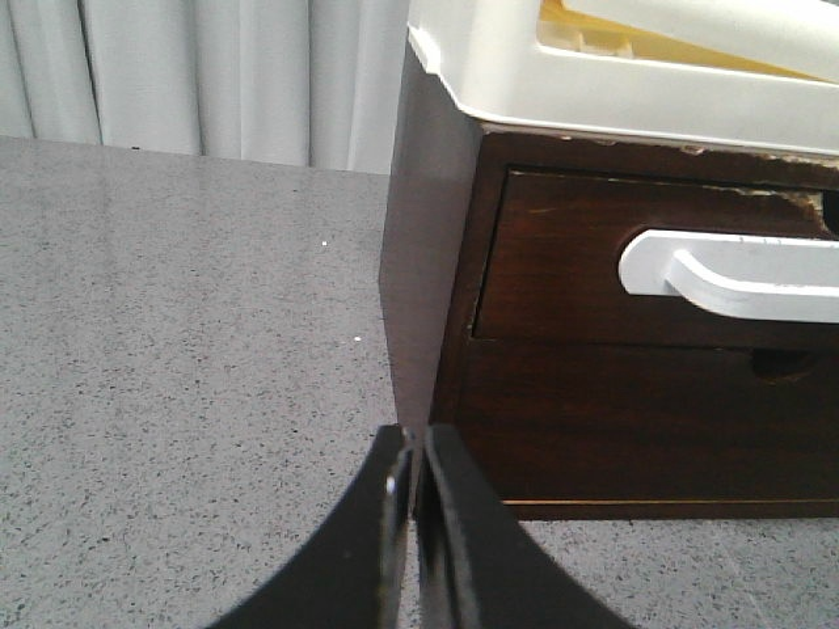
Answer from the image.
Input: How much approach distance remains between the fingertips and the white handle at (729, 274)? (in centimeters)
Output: approx. 15.7cm
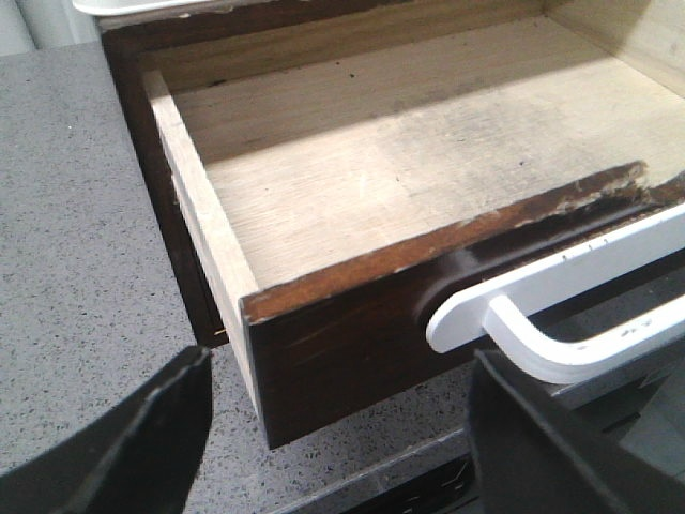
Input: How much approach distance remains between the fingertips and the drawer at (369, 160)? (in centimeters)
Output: approx. 19.1cm
